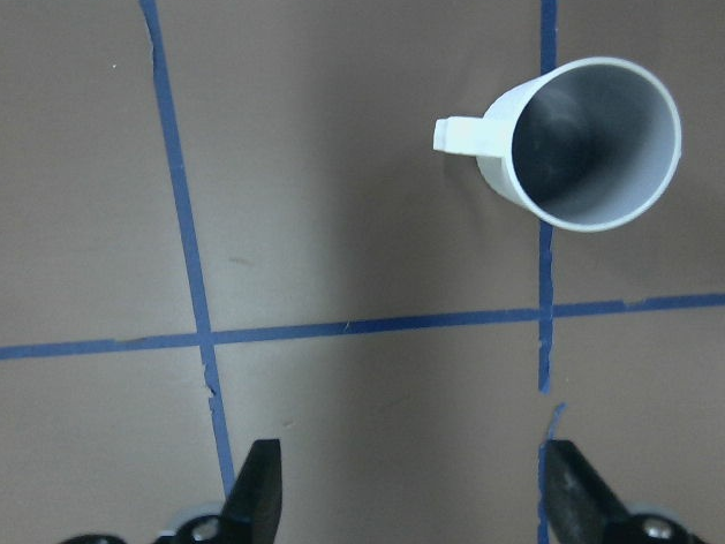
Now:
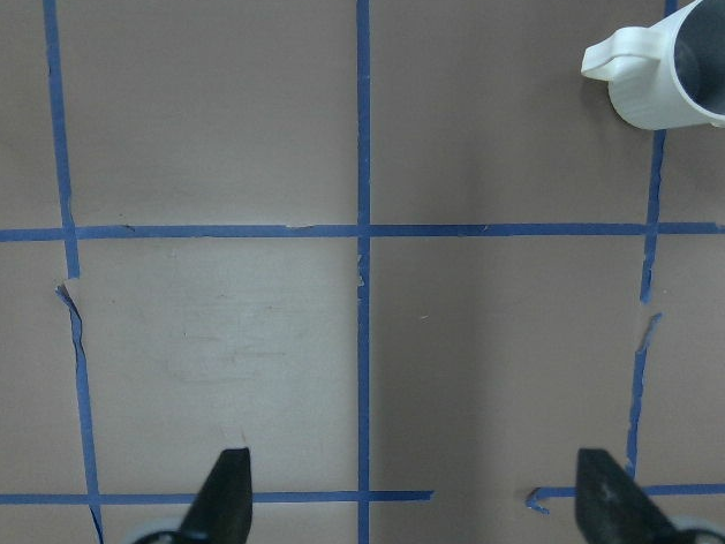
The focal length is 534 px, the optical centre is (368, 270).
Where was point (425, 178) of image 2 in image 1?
[269, 275]
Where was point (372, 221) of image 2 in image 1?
[214, 328]
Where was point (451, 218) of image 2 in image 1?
[306, 318]
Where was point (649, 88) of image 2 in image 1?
[501, 179]
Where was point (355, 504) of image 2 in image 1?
out of view
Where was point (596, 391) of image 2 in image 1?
[495, 489]
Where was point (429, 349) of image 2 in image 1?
[300, 459]
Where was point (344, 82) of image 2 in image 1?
[155, 173]
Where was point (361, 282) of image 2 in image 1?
[211, 394]
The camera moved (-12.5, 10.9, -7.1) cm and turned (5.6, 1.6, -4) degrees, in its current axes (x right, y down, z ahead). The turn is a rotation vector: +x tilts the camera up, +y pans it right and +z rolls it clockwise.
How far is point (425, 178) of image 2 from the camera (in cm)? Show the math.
Same point in image 1: (269, 275)
Lens distortion: small
With the camera's turn undone = (269, 275) rotated by (-5.6, -1.6, 4) degrees = (251, 320)
Shift in x = 251 - 425 = -174 px
Pixels from centre = 251 - 368 = -117 px
Depth = (focal length × move right - pixels from centre × move ahead) / shift = (534 × (-12.5) - (-117) × (-7.1)) / (-174) = (-6675 - 830.7) / (-174) = -7505.7 / (-174) = 43.1 cm
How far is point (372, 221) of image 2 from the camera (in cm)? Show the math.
Same point in image 1: (214, 328)
Lens distortion: small
With the camera's turn undone = (214, 328) rotated by (-5.6, -1.6, 4) degrees = (190, 370)
Shift in x = 190 - 372 = -182 px
Pixels from centre = 190 - 368 = -178 px
Depth = (focal length × move right - pixels from centre × move ahead) / shift = (534 × (-12.5) - (-178) × (-7.1)) / (-182) = (-6675 - 1263.8) / (-182) = -7938.8 / (-182) = 43.6 cm
